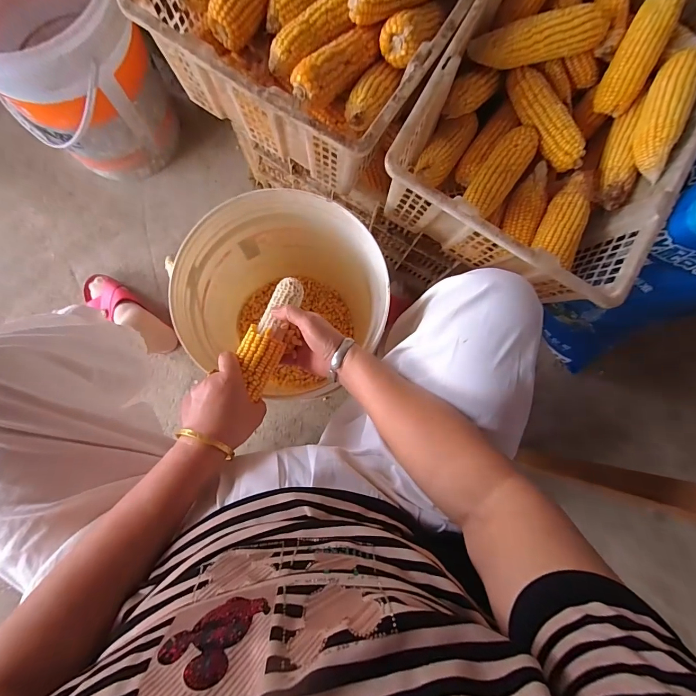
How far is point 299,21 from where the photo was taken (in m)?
0.444

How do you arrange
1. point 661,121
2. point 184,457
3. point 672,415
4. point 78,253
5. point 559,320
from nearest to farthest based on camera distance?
1. point 184,457
2. point 661,121
3. point 559,320
4. point 78,253
5. point 672,415

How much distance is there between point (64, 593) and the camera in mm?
284

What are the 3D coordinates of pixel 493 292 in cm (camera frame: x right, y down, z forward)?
(16.1, -6.1, 40.1)

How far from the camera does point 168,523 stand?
33.8 cm

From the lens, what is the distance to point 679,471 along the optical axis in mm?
941

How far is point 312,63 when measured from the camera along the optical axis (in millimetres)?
424

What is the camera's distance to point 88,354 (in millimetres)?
526

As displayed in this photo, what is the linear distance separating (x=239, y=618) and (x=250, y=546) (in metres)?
0.083

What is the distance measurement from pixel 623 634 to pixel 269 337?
1.294 ft

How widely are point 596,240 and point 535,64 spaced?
0.274 metres

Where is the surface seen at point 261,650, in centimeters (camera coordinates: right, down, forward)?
(-4.6, 16.0, 19.1)

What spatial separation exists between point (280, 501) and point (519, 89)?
25.27 inches

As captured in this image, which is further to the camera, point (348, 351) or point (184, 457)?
point (348, 351)

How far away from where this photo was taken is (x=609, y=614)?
202 millimetres

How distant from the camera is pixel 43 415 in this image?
395mm

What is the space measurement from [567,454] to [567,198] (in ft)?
2.413

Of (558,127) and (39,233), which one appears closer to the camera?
(558,127)

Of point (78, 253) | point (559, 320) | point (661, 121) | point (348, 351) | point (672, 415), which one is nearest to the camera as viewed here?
point (348, 351)

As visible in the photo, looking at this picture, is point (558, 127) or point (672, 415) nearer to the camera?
point (558, 127)

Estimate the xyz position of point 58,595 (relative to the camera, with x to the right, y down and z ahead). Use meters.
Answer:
(-0.227, 0.193, 0.283)

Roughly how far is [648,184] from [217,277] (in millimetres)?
667

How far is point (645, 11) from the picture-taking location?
0.476 metres
